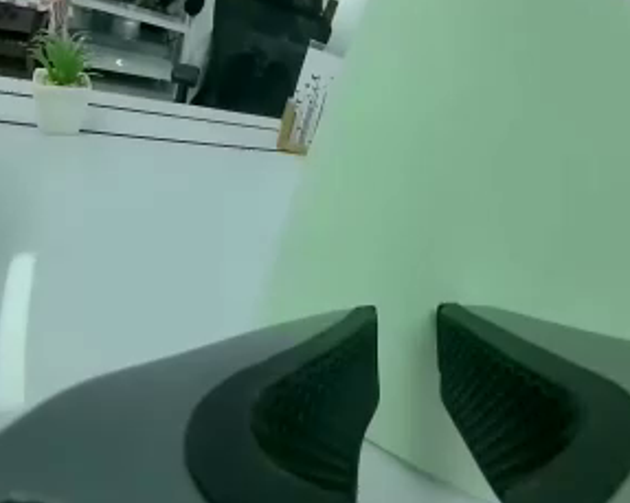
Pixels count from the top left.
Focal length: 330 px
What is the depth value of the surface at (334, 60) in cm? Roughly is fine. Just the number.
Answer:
38
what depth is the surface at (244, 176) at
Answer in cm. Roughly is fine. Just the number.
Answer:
33
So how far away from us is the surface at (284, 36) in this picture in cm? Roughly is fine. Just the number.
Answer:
122
